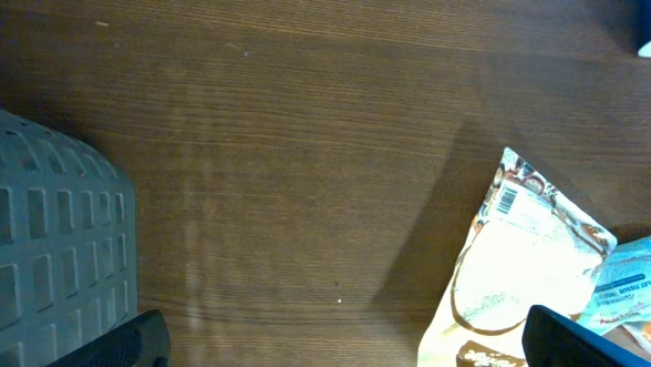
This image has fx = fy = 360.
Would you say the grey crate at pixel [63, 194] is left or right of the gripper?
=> Left
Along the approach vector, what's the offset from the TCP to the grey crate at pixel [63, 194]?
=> Around 12.2 centimeters
